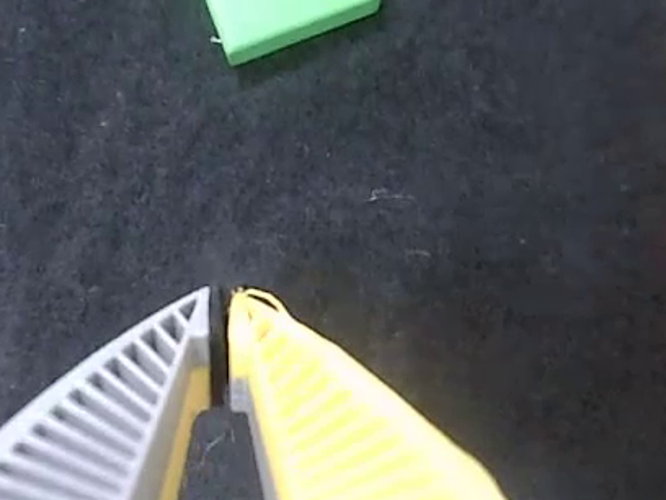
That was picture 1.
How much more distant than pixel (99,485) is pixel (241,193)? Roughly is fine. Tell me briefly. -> 7 centimetres farther.
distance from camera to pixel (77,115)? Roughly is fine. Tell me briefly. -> Pixel (77,115) sits about 16 centimetres away.
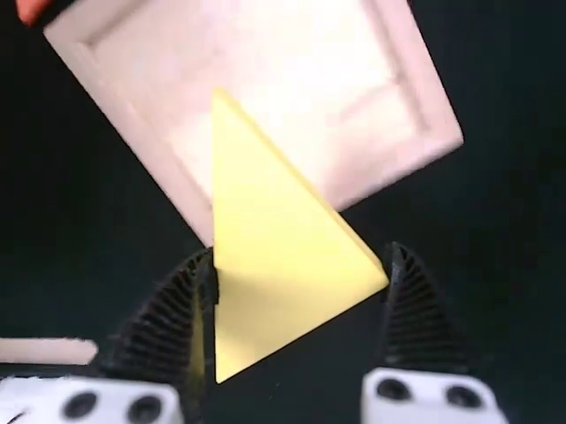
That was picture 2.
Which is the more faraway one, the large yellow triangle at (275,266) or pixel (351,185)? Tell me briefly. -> The more distant is pixel (351,185).
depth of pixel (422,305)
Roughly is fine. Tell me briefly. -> Roughly 10 centimetres.
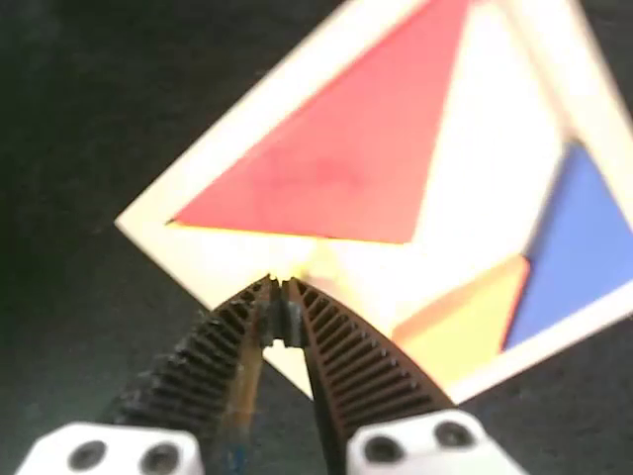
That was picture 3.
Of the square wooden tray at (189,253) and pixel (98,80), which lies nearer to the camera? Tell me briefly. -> Looks like pixel (98,80).
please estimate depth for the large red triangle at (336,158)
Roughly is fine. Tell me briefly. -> The depth is 12 centimetres.
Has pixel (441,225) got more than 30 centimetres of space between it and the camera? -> no
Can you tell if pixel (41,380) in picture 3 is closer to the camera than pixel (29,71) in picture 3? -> no
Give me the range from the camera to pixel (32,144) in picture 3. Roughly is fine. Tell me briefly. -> The camera is 12 centimetres from pixel (32,144) in picture 3.
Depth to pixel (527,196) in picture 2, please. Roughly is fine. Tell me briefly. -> Pixel (527,196) in picture 2 sits about 19 centimetres away.
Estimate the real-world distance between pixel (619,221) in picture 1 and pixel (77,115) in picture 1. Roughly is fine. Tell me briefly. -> It comes to 12 centimetres.
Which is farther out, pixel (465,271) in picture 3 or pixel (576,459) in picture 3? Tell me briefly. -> Looks like pixel (576,459) in picture 3.
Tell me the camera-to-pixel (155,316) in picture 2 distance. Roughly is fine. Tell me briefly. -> Its depth is about 10 centimetres.
